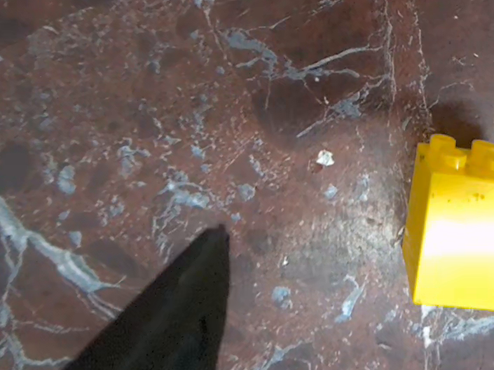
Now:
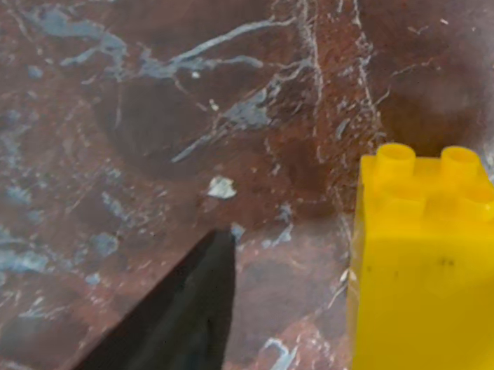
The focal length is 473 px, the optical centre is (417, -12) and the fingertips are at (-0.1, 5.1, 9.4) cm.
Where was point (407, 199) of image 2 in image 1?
[455, 156]
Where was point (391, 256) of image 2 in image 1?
[445, 189]
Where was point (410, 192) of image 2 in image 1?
[456, 154]
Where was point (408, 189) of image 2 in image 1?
[455, 153]
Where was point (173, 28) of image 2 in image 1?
[306, 48]
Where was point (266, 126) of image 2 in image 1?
[357, 117]
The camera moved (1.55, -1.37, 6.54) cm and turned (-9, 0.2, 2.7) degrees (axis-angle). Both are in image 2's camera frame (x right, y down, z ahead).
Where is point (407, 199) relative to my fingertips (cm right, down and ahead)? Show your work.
Same point in image 1: (455, 156)
Lens distortion: small
Without the rotation = (455, 156) rotated by (9, -0.2, -2.7) degrees = (458, 74)
Parallax in y = 74 - 199 = -125 px
Pixels from centre = 74 - (-12) = 86 px
Depth = (focal length * move down - pixels from centre * move ahead) / parallax = (473 * (-1.37) - 86 * 6.54) / (-125) = (-648.01 - 562.44) / (-125) = -1210.45 / (-125) = 9.7 cm
Right of the camera ≈ -0.2 cm
Down from the camera ≈ 4.0 cm
Offset = (right, down, depth) - fingertips = (-0.2, 4.0, 9.7) - (-0.1, 5.1, 9.4) = (-0.1, -1.1, 0.3) cm
Between the fingers? maybe
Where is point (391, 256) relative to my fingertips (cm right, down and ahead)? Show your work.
Same point in image 1: (445, 189)
Lens distortion: small
Without the rotation = (445, 189) rotated by (9, -0.2, -2.7) degrees = (449, 105)
Parallax in y = 105 - 256 = -151 px
Pixels from centre = 105 - (-12) = 117 px
Depth = (focal length * move down - pixels from centre * move ahead) / parallax = (473 * (-1.37) - 117 * 6.54) / (-151) = (-648.01 - 765.18) / (-151) = -1413.19 / (-151) = 9.4 cm
Right of the camera ≈ -0.5 cm
Down from the camera ≈ 5.0 cm
Offset = (right, down, depth) - fingertips = (-0.5, 5.0, 9.4) - (-0.1, 5.1, 9.4) = (-0.4, -0.1, 0.0) cm
Between the fingers? yes
